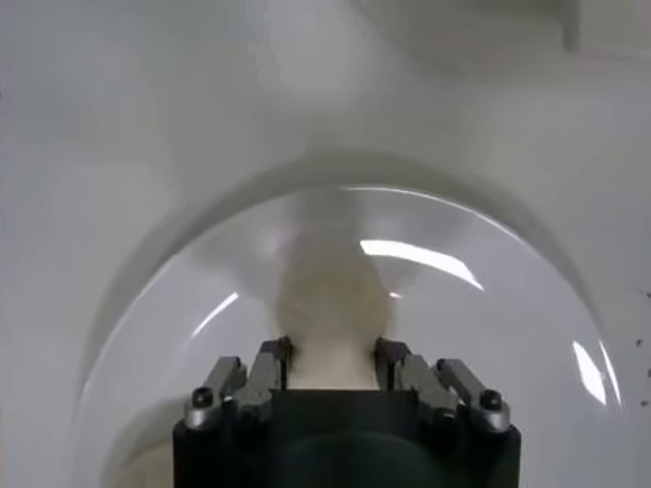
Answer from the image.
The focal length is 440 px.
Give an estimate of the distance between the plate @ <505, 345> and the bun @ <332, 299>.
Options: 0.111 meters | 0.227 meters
0.111 meters
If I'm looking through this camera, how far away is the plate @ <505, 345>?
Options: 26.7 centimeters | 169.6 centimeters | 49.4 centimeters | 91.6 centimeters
26.7 centimeters
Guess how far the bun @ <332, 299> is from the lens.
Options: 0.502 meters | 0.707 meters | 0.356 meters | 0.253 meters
0.253 meters
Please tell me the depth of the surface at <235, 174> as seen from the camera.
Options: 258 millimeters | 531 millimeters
258 millimeters
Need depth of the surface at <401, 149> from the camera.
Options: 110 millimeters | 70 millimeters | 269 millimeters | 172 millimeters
269 millimeters
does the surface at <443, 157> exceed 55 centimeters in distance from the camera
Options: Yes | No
No
